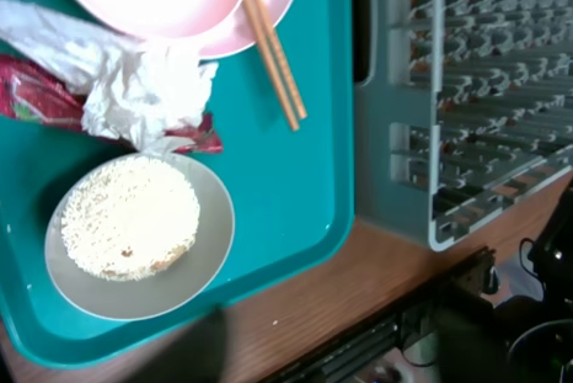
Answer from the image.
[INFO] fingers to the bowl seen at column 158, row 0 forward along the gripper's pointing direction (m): 0.219
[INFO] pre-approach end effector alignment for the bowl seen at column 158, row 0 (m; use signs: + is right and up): (-0.117, 0.064)
